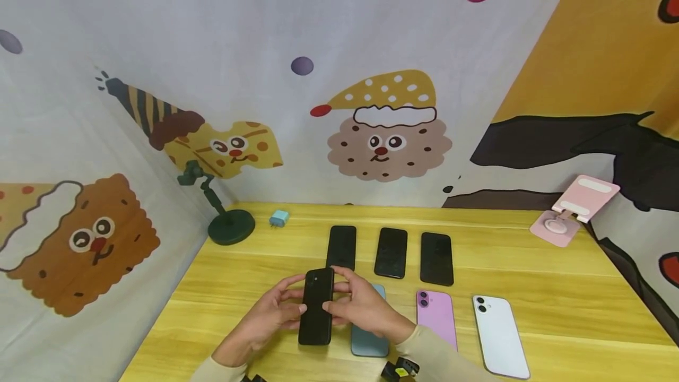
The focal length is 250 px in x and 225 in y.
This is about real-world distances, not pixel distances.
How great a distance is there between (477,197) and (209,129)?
70.3 centimetres

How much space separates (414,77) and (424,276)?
1.534ft

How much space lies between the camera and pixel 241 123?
523mm

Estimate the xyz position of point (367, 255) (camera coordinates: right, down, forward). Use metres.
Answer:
(0.076, 0.177, 0.625)

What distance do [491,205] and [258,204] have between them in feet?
2.285

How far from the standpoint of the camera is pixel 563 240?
0.631 m

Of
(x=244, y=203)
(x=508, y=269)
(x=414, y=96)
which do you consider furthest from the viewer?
(x=244, y=203)

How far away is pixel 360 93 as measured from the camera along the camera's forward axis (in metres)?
0.448

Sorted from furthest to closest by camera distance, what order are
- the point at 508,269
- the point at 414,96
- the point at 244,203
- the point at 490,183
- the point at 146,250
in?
the point at 244,203, the point at 490,183, the point at 508,269, the point at 146,250, the point at 414,96

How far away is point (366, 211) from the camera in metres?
0.737

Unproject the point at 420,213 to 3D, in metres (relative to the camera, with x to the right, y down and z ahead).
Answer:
(0.240, 0.071, 0.714)

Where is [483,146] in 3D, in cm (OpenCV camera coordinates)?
(31.6, -10.7, 53.7)

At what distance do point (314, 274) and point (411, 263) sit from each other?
24.6cm

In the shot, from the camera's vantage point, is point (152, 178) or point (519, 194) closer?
point (152, 178)

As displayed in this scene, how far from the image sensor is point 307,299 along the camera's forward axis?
1.604 ft

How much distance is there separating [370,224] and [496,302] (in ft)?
1.099

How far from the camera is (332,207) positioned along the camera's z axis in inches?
29.99

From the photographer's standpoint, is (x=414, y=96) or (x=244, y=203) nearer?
(x=414, y=96)

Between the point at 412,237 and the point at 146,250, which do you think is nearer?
the point at 146,250

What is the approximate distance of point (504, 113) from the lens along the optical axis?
0.468 metres

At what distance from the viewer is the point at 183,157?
598mm

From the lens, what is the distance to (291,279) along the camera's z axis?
0.513m

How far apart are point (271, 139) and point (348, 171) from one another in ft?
0.658
